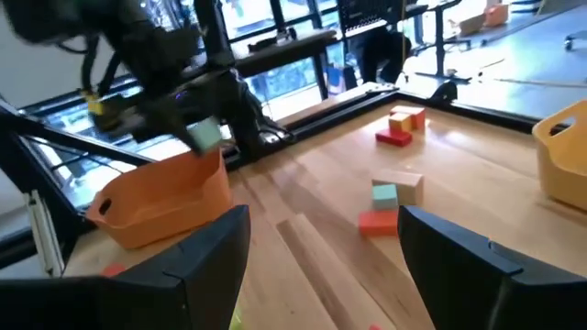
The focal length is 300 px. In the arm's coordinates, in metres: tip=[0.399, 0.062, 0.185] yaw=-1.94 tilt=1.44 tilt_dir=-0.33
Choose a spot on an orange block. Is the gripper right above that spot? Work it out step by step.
Orange block: pixel (378, 221)
Going straight down, the gripper lands: below the image
Offset right in the image ≈ 0.038 m
Offset up in the image ≈ 0.199 m
Image right, in the arm's axes = (cos(yaw), sin(yaw)) = (cos(-1.94), sin(-1.94)) = (-0.361, -0.933)
Image up, in the arm's axes = (-sin(yaw), cos(yaw)) = (0.933, -0.361)
Move = offset right × image right + offset up × image up = 0.038 × (-0.361, -0.933) + 0.199 × (0.933, -0.361) = (0.172, -0.107) m
New position = tip + move = (0.399, 0.062) + (0.172, -0.107) = (0.571, -0.045) m
Distance to move = √(0.172² + (-0.107)²) = 0.203 m
Lined up (within 0.02 m)? 0.203 ≥ 0.02, so no
